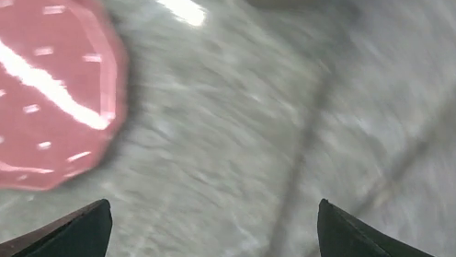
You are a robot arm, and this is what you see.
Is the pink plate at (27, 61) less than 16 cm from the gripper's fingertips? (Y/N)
N
